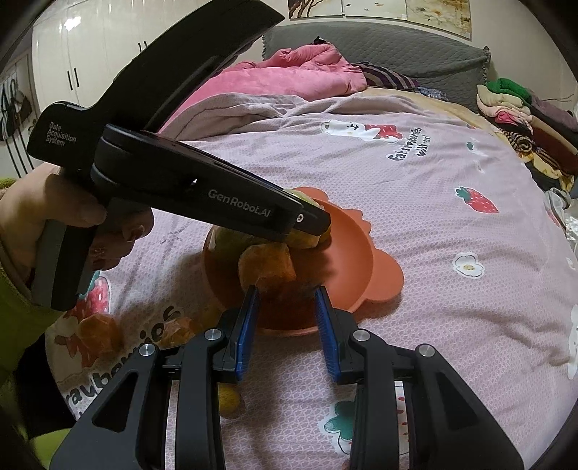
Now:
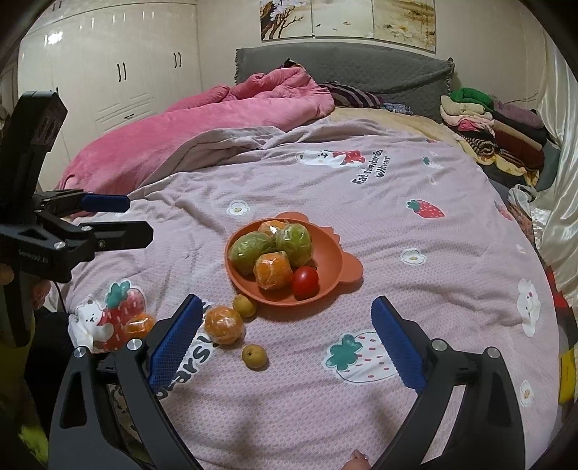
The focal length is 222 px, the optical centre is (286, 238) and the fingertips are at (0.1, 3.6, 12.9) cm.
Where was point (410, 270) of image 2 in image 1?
[465, 285]
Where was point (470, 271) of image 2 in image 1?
[531, 291]
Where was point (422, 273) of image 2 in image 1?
[480, 291]
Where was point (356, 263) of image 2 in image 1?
[392, 269]
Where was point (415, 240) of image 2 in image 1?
[471, 241]
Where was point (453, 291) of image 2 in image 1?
[514, 320]
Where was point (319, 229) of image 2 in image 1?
[343, 212]
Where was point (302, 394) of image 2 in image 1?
[280, 463]
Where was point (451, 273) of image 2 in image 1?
[512, 294]
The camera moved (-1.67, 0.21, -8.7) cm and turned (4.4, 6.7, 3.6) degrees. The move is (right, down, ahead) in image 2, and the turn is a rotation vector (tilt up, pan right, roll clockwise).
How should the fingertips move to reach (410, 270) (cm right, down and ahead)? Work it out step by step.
Match in image 1: (465, 285)
Lens distortion: too large to triangulate
Depth by eye: about 23.3 cm
Right of the camera: about 14.8 cm
Down from the camera: about 3.8 cm
From the fingertips = (right, down, depth) - fingertips = (14.8, 3.8, 23.3) - (0.1, 3.6, 12.9) = (14.7, 0.2, 10.4) cm
Between the fingers? no
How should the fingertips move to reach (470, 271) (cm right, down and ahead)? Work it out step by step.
Match in image 1: (531, 291)
Lens distortion: too large to triangulate
Depth by eye: about 21.5 cm
Right of the camera: about 24.2 cm
Down from the camera: about 4.4 cm
From the fingertips = (right, down, depth) - fingertips = (24.2, 4.4, 21.5) - (0.1, 3.6, 12.9) = (24.1, 0.8, 8.6) cm
Between the fingers? no
